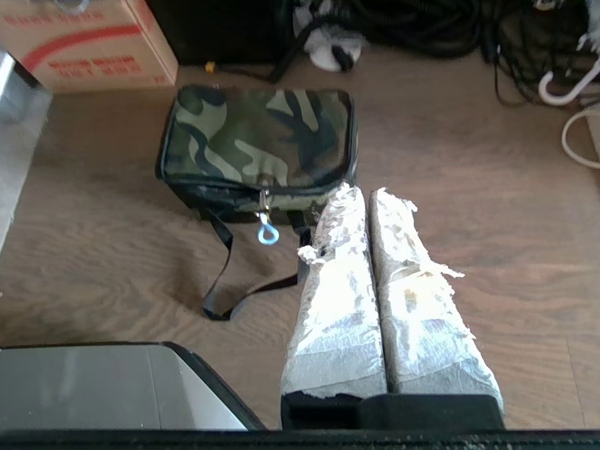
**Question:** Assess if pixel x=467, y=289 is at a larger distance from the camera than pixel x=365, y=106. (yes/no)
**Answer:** No

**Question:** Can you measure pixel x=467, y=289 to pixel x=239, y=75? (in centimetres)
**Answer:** 70.1 centimeters

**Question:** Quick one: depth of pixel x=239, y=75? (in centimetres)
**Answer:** 97.1 centimeters

